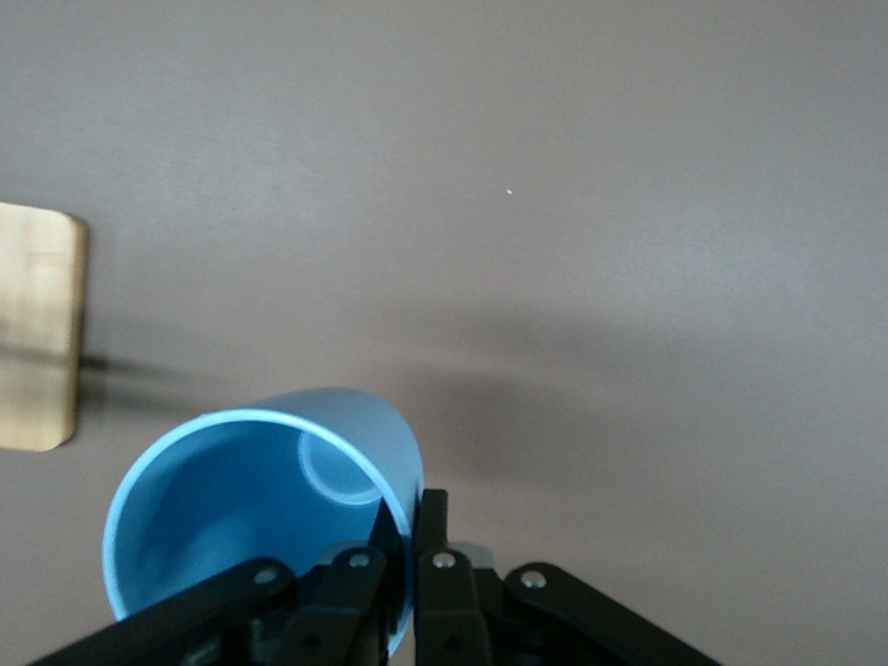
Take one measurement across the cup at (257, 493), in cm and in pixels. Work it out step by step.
Physical span ≈ 8.9 cm
Edges: (104, 529), (419, 456)
Span in pixels = √((419 − 104)² + (529 − 456)²) = 323 px
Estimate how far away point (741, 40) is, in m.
0.374
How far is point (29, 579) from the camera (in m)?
0.379
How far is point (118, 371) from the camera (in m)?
0.363
